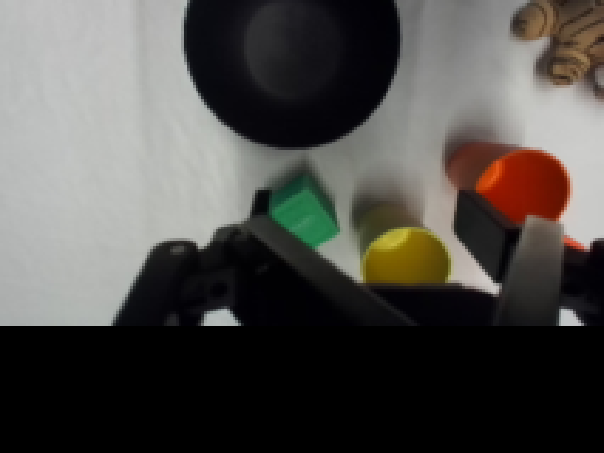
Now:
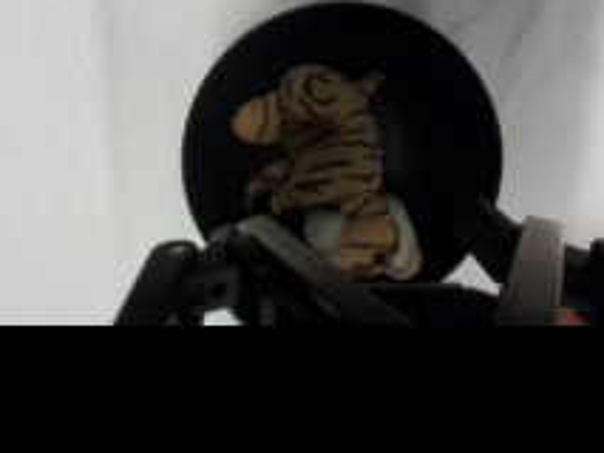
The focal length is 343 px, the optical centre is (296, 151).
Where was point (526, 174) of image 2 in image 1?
[431, 68]
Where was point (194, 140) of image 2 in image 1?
[193, 23]
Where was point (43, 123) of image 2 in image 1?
[76, 21]
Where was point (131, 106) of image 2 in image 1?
[143, 9]
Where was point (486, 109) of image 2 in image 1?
[389, 5]
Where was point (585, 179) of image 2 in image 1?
[472, 73]
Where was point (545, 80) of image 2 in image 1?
out of view
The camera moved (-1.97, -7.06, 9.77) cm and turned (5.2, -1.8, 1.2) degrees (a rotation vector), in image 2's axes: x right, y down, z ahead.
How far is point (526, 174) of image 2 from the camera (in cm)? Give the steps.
In image 1: (431, 68)
Lens distortion: small
Without the rotation = (431, 68) rotated by (-5.2, 1.8, -1.2) degrees = (440, 97)
Disparity in x = 440 - 526 = -86 px
Pixels from centre = 440 - 296 = 144 px
Depth = (focal length * move right - pixels from centre * move ahead) / disparity = (343 * (-1.97) - 144 * 9.77) / (-86) = (-675.71 - 1406.88) / (-86) = -2082.59 / (-86) = 24.2 cm
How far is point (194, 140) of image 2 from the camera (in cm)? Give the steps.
In image 1: (193, 23)
Lens distortion: small
Without the rotation = (193, 23) rotated by (-5.2, 1.8, -1.2) degrees = (205, 60)
Disparity in y = 60 - 140 = -80 px
Pixels from centre = 60 - 151 = -91 px
Depth = (focal length * move down - pixels from centre * move ahead) / disparity = (343 * (-7.06) - (-91) * 9.77) / (-80) = (-2421.58 - (-889.07)) / (-80) = -1532.51 / (-80) = 19.2 cm
